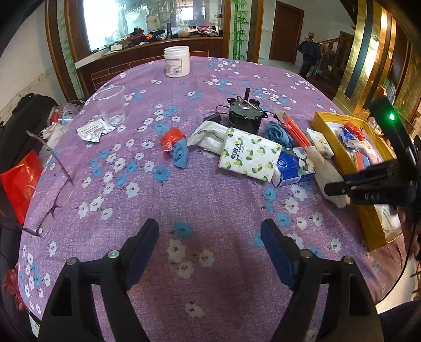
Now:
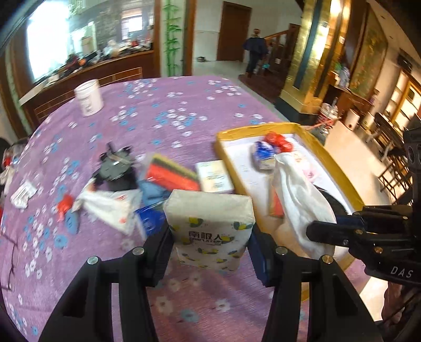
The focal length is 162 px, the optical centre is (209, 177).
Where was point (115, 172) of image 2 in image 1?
[249, 114]
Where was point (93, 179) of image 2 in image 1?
[211, 120]
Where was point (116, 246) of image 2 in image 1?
[242, 183]
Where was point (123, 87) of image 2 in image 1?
[205, 62]
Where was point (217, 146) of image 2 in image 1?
[318, 122]
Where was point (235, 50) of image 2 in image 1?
[287, 52]
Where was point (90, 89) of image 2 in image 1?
[182, 52]
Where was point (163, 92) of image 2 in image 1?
[249, 73]
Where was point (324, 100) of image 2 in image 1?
[371, 114]
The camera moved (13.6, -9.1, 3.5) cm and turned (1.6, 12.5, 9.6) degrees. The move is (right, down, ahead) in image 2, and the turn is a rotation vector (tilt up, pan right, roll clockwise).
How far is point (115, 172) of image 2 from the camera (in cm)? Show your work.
Same point in image 1: (249, 114)
Lens distortion: too large to triangulate
Estimated depth ≈ 21.5 cm
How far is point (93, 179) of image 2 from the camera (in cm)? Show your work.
Same point in image 1: (211, 120)
Lens distortion: too large to triangulate
Estimated depth ≈ 23.8 cm
